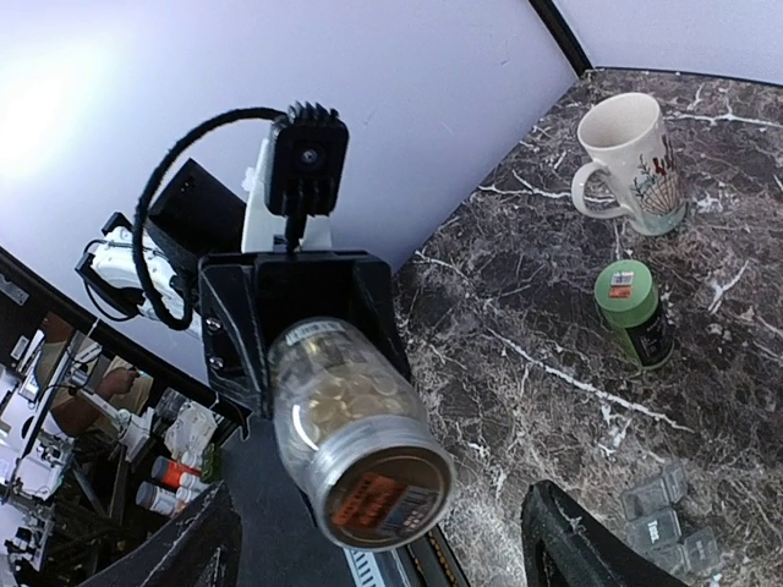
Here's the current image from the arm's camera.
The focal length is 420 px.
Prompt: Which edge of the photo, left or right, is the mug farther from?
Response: left

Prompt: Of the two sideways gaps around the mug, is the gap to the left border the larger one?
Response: yes

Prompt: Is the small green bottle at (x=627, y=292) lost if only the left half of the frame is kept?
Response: yes

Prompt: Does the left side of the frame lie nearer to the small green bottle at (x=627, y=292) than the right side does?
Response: no

